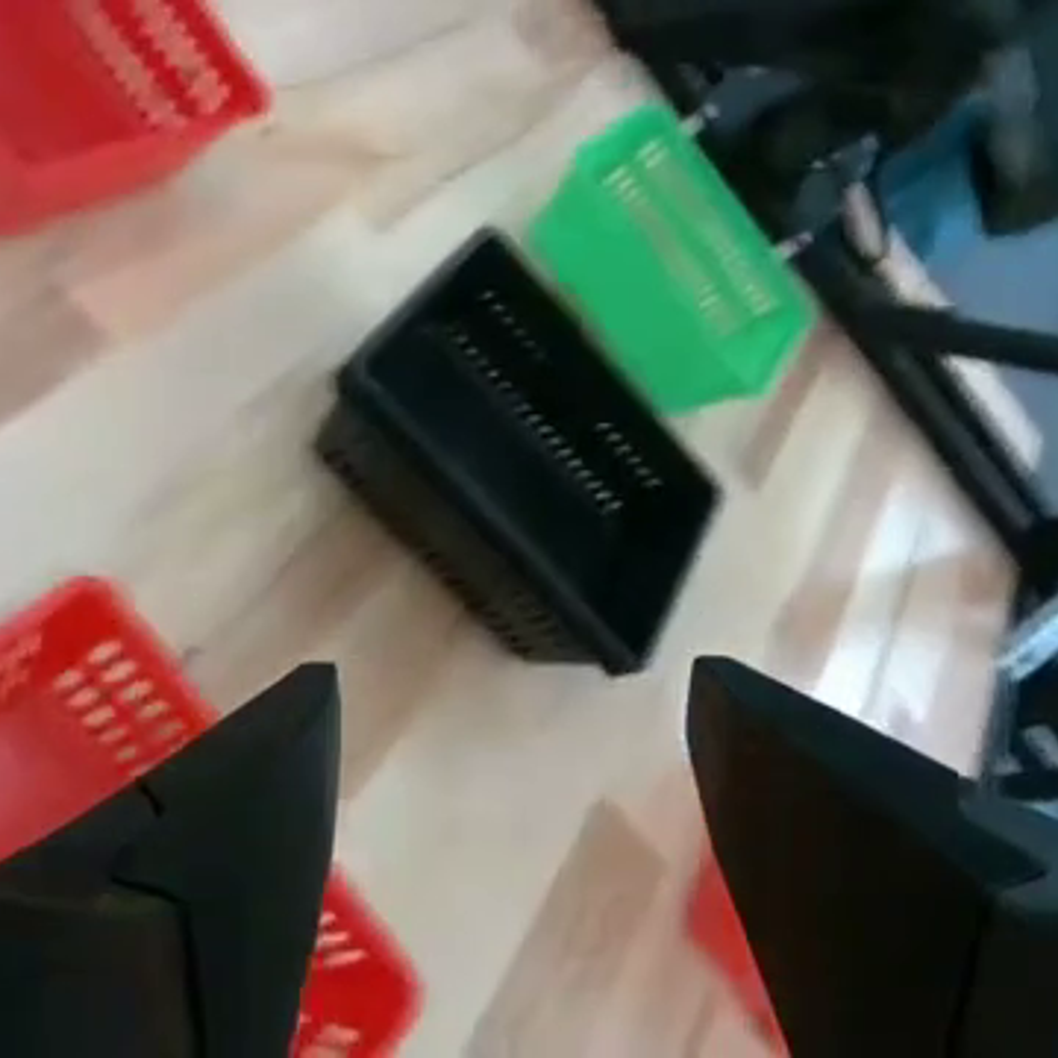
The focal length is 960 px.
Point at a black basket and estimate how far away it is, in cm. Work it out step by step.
Location: (498, 445)
Endpoints: (434, 573), (624, 383)
Size in the image = √((624 - 434)² + (573 - 383)²) = 269 px
Physical size ≈ 11.8 cm
Distance = focal length · physical size / size in the image = 960 · 11.8 / 269 = 42.1 cm
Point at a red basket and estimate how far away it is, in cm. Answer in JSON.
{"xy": [54, 709], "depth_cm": 28.9}
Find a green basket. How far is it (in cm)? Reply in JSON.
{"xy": [706, 351], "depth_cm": 48.2}
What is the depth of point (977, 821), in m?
0.066
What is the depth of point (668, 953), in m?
0.400
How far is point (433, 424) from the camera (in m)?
0.412
